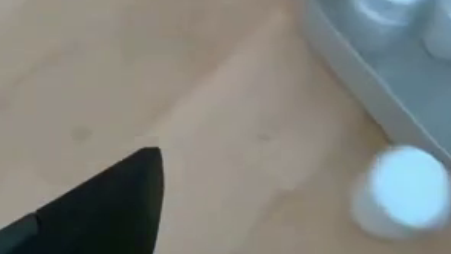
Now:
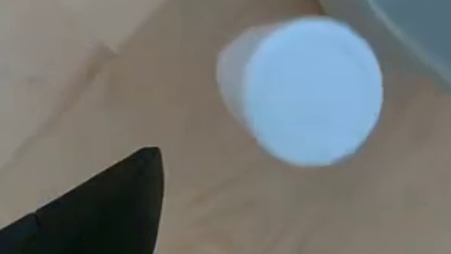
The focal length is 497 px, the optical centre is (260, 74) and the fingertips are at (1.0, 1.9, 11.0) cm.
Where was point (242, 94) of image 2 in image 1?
[373, 183]
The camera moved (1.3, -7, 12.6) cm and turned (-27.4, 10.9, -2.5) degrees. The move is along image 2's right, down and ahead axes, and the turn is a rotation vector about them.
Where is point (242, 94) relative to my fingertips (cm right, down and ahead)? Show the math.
In image 1: (373, 183)
Lens distortion: small
Corrected for the turn = (373, 183) rotated by (27.4, -10.9, 2.5) degrees = (276, -57)
Disparity in y = -57 − 94 = -151 px
Pixels from centre = -57 − 74 = -131 px
Depth = (focal length × move down − pixels from centre × move ahead) / disparity = (497 × (-7) − (-131) × 12.6) / (-151) = (-3479 − (-1650.6)) / (-151) = -1828.4 / (-151) = 12.1 cm
Right of the camera = (x − centre x) × depth / focal length = (242 − 260) × 12.1 / 497 = -0.4 cm
Down from the camera = (y − centre y) × depth / focal length = (94 − 74) × 12.1 / 497 = 0.5 cm
Offset = (right, down, depth) − fingertips = (-0.4, 0.5, 12.1) − (1.0, 1.9, 11.0) = (-1.4, -1.4, 1.1) cm
Between the fingers? no
